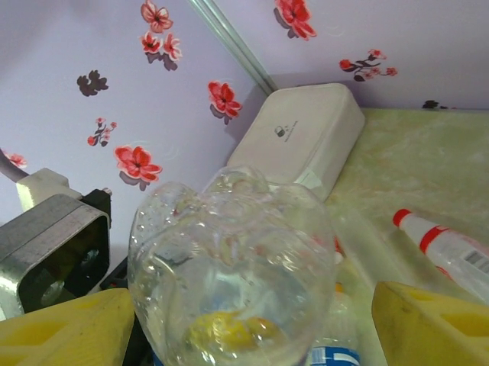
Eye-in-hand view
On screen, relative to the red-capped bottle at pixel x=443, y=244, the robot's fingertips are lower.
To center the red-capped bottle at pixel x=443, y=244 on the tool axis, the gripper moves 25.1 cm to the right and 15.8 cm down.
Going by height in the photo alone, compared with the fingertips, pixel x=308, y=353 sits lower.
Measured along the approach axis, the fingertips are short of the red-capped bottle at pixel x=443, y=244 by 24.2 cm.
